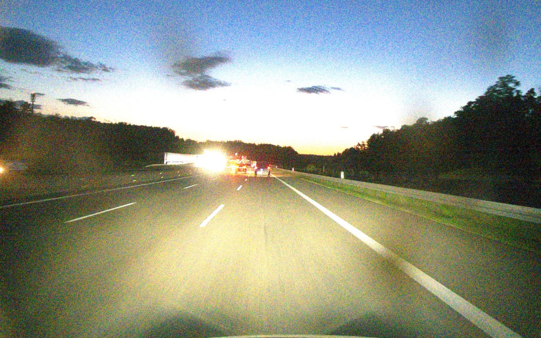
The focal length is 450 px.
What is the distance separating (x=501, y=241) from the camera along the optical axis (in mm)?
10066

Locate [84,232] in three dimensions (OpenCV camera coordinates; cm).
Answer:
(-425, 140, 1012)

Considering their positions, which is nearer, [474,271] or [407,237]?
[474,271]

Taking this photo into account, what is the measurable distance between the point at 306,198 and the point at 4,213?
13343 millimetres

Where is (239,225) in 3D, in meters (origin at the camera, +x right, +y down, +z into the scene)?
(-0.92, 1.48, 11.88)

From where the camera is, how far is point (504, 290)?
5.93 m

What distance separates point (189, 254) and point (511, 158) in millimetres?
77717

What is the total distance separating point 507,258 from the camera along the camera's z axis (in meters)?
8.08

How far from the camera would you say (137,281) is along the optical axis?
6.07m

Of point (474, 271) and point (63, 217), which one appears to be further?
point (63, 217)

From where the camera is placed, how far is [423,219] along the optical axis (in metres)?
14.3

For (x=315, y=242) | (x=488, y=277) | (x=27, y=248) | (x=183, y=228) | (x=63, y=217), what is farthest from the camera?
(x=63, y=217)

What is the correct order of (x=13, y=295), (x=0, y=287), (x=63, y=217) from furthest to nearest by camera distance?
1. (x=63, y=217)
2. (x=0, y=287)
3. (x=13, y=295)

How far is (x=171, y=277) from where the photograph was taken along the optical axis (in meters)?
6.21

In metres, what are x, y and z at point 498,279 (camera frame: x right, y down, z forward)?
(3.20, 1.55, 6.50)

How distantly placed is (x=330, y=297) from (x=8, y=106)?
245 ft

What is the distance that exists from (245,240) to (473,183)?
2580 centimetres

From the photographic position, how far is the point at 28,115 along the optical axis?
7404 centimetres

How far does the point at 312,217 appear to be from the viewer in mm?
14111

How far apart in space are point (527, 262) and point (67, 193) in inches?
806

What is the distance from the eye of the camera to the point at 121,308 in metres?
4.98

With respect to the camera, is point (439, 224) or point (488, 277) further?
point (439, 224)

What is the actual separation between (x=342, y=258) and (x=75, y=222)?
756cm
